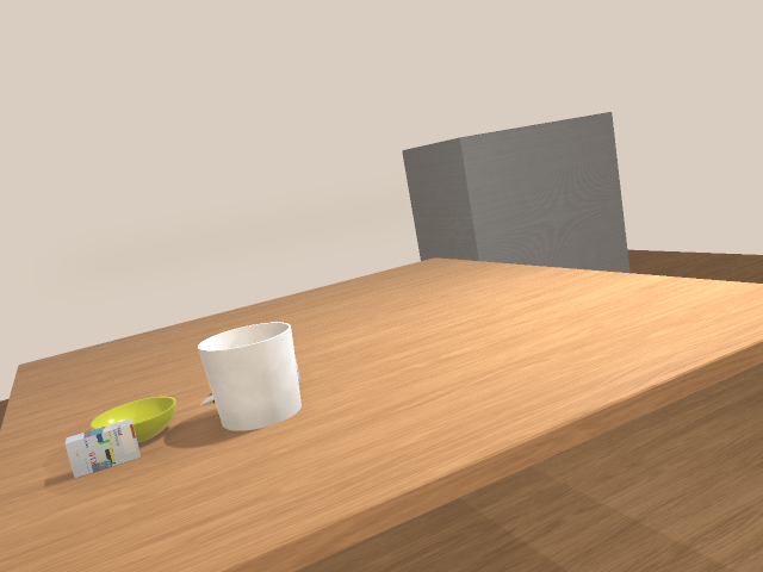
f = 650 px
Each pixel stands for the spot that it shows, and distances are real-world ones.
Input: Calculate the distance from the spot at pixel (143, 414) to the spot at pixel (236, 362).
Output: 20.9 centimetres.
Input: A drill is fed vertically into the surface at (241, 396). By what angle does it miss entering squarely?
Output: 86 degrees.
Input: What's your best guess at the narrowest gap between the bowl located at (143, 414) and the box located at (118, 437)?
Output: 0.7 centimetres.
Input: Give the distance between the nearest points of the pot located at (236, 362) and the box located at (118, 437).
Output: 10.0 centimetres.
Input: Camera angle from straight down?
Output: 80 degrees.
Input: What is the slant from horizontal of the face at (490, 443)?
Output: 0 degrees.
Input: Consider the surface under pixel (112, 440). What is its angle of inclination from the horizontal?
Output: 90 degrees.
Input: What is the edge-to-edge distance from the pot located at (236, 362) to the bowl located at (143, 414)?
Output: 5.4 centimetres.
